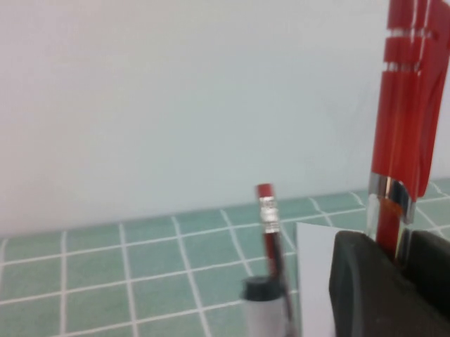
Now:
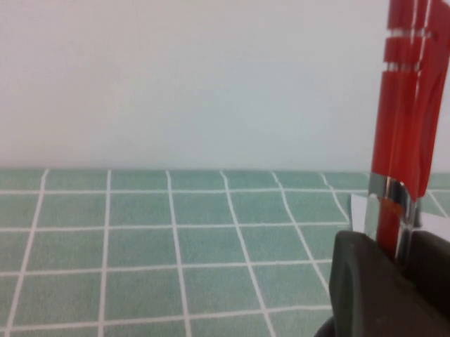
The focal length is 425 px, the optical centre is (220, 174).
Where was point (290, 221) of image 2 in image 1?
[239, 259]
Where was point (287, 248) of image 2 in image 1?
[236, 288]
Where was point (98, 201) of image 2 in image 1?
[54, 266]
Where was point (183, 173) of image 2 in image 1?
[137, 223]
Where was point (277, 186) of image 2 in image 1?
[226, 224]
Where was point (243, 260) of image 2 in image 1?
[195, 306]
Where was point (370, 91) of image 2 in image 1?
[299, 127]
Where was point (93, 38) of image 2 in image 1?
[31, 117]
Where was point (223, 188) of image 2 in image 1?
[174, 234]
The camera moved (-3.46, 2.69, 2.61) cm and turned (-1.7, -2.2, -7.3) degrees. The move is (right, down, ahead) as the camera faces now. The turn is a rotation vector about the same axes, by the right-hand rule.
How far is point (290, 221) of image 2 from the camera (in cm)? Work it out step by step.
In image 1: (239, 259)
Lens distortion: small
Corrected for the turn = (239, 259) rotated by (1.7, 2.2, 7.3) degrees = (245, 249)
Shift in x = 245 - 290 = -45 px
Pixels from centre = 245 - 220 = 25 px
Depth = (focal length * move right - pixels from centre * move ahead) / shift = (425 * (-3.46) - 25 * 2.61) / (-45) = (-1470.5 - 65.25) / (-45) = -1535.75 / (-45) = 34.1 cm
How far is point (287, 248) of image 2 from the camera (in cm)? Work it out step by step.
In image 1: (236, 288)
Lens distortion: small
Corrected for the turn = (236, 288) rotated by (1.7, 2.2, 7.3) degrees = (238, 277)
Shift in x = 238 - 287 = -49 px
Pixels from centre = 238 - 220 = 18 px
Depth = (focal length * move right - pixels from centre * move ahead) / shift = (425 * (-3.46) - 18 * 2.61) / (-49) = (-1470.5 - 46.98) / (-49) = -1517.48 / (-49) = 31.0 cm
